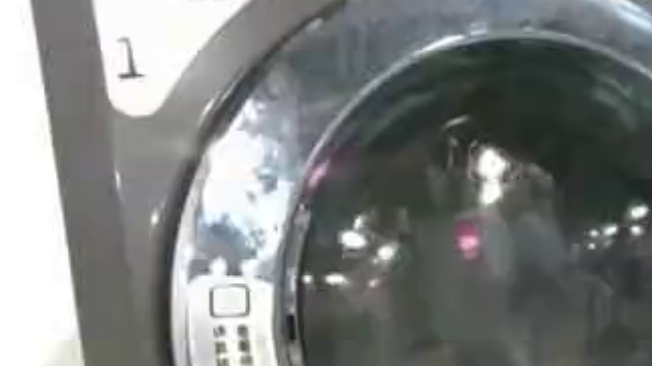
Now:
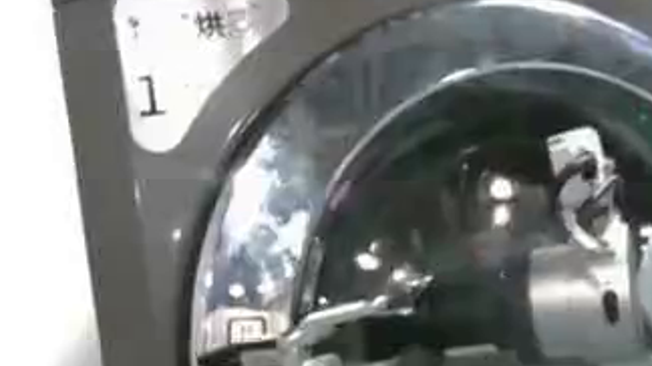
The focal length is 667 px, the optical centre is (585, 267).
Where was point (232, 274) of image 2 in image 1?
[213, 243]
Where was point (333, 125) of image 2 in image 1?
[316, 92]
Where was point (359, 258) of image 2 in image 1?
[344, 232]
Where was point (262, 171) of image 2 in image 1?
[245, 137]
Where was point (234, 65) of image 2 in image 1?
[216, 28]
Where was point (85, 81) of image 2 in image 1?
[60, 42]
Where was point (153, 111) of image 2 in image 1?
[132, 74]
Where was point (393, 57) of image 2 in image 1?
[378, 23]
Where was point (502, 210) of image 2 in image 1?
[492, 185]
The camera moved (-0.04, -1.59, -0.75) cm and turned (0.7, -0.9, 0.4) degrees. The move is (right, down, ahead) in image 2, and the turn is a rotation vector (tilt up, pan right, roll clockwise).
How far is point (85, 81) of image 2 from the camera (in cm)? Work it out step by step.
Same point in image 1: (60, 42)
Lens distortion: too large to triangulate
Estimated depth ≈ 49.2 cm
